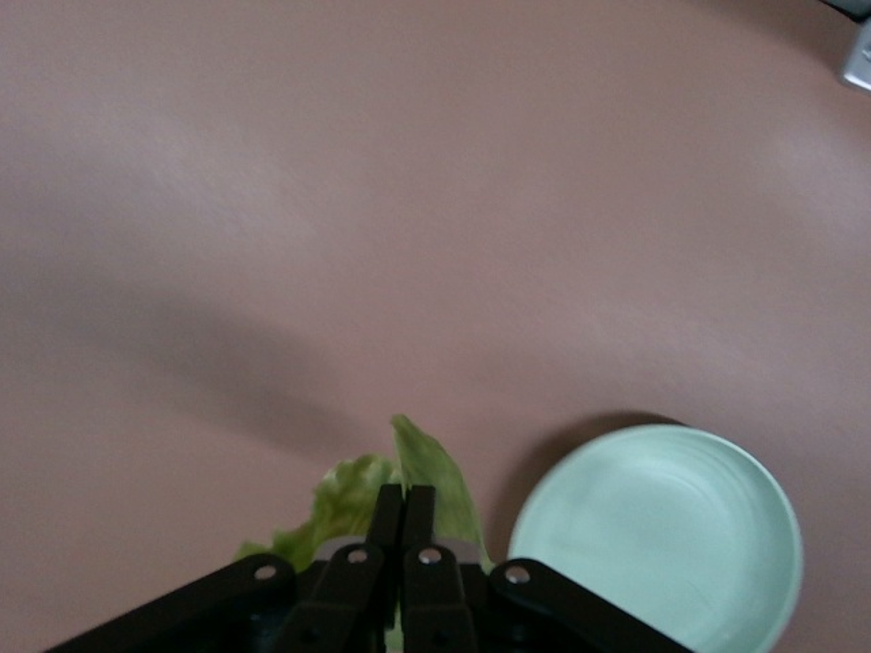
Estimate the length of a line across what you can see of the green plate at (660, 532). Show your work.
Actual size: about 18.8 cm
Opposite edges: (555, 467), (799, 590)
Apparent size = sqrt((799 - 555)^2 + (590 - 467)^2) = 273 px
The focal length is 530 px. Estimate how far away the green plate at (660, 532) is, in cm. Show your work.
Distance from the camera = focal length * actual size / apparent size = 530 * 18.8 / 273 = 36.5 cm
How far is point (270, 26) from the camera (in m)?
0.337
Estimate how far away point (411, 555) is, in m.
0.119
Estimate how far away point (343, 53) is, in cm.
34.0
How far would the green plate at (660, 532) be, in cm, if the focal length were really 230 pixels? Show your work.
Distance from the camera = focal length * actual size / apparent size = 230 * 18.8 / 273 = 15.8 cm
